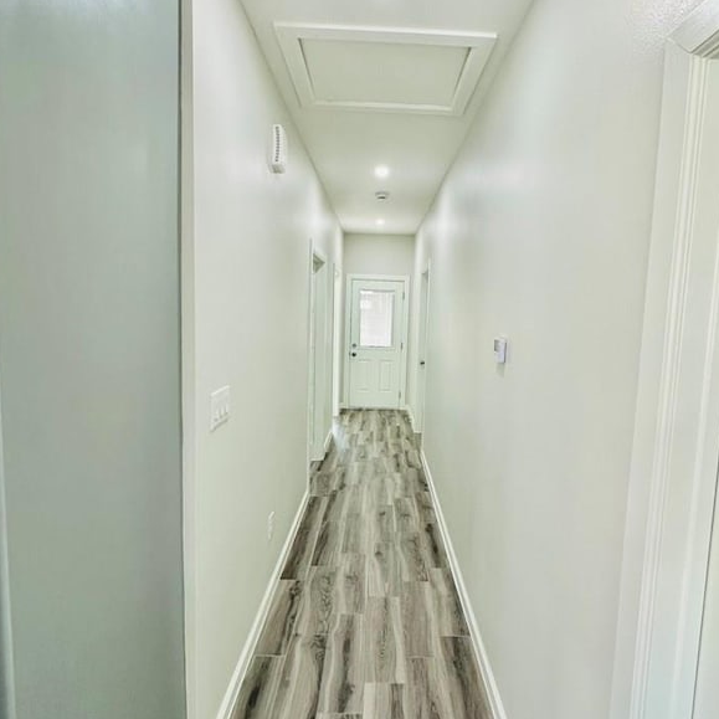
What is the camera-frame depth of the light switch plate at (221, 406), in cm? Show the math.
Edges: (228, 385), (211, 431)
True span across the line of sight ≈ 15.9 cm
Apparent span = √((228 − 211)² + (431 − 385)²) = 49 px
Focal length ≈ 430 px
Distance from the camera = focal length × true span ÷ apparent span = 430 × 15.9 ÷ 49 = 139.5 cm
